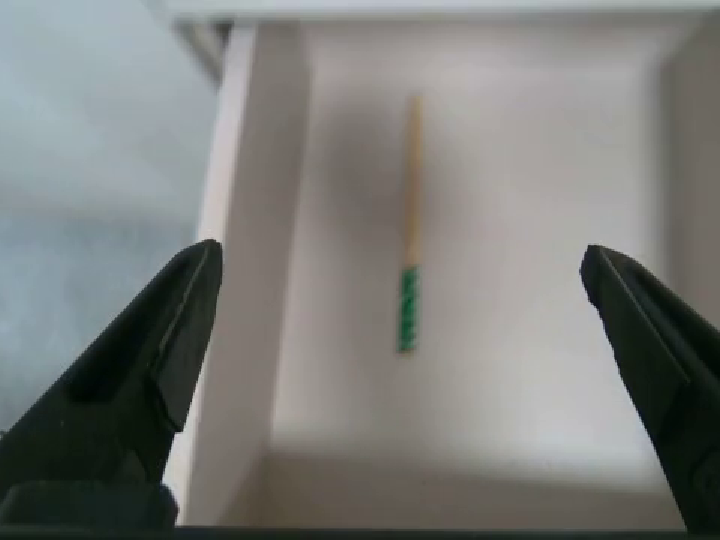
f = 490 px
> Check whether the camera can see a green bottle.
nope
> what is distance of pixel x=360, y=170 to the camera
Reply in plain English.
The photo places pixel x=360, y=170 at a depth of 47.1cm.
> Any idea how far the chopsticks at x=408, y=225 is from pixel x=678, y=183? Reply in plain English. It may not be in the frame, in which case answer "unknown".
The distance of the chopsticks at x=408, y=225 from pixel x=678, y=183 is about 22.8cm.
> Tell me: pixel x=44, y=377 or pixel x=338, y=132, which is nearer the camera? Reply in plain English.
When pixel x=44, y=377 and pixel x=338, y=132 are compared by distance to the camera, the closer is pixel x=338, y=132.
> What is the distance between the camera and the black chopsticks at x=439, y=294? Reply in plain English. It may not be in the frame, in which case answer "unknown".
unknown
> Can you see the drawer?
yep
